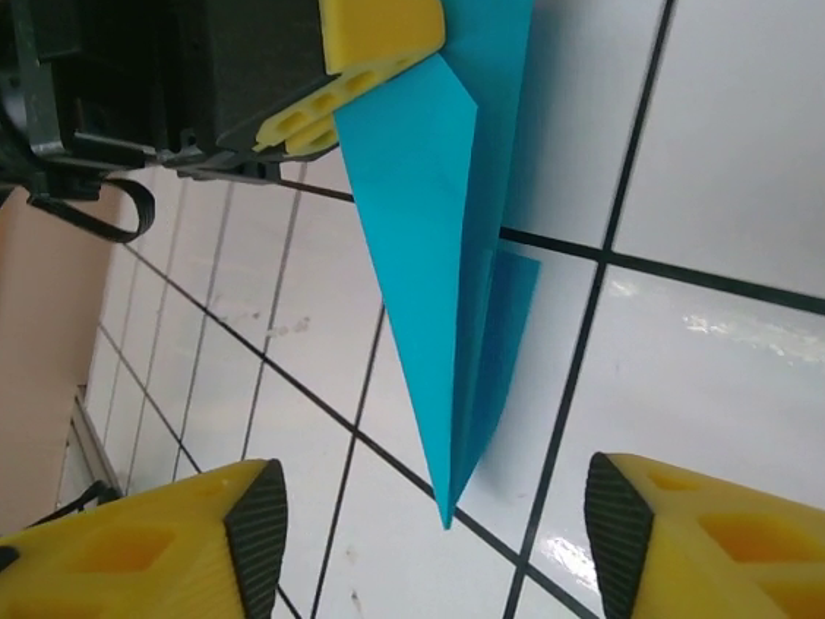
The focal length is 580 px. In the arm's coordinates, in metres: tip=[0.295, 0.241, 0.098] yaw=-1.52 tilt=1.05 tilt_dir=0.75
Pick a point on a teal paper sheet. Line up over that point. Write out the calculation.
Teal paper sheet: pixel (426, 142)
Where the gripper would land: (686, 461)
Error right in the image ≈ -0.039 m
Error up in the image ≈ 0.089 m
Image right, in the arm's axes = (cos(yaw), sin(yaw)) = (cos(-1.52), sin(-1.52)) = (0.051, -0.999)
Image up, in the arm's axes = (-sin(yaw), cos(yaw)) = (0.999, 0.051)
Move = error right × image right + error up × image up = -0.039 × (0.051, -0.999) + 0.089 × (0.999, 0.051) = (0.087, 0.044) m
Target = tip + move = (0.295, 0.241) + (0.087, 0.044) = (0.382, 0.285) m
Length of the move = √(0.087² + 0.044²) = 0.097 m
Lined up before the move (within 0.02 m)? 0.097 ≥ 0.02, so no
